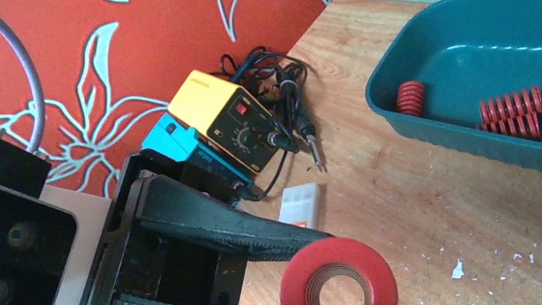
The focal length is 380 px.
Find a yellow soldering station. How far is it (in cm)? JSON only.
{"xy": [225, 123], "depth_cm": 50.1}
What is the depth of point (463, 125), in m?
0.408
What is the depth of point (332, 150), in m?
0.508
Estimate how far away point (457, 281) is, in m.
0.339
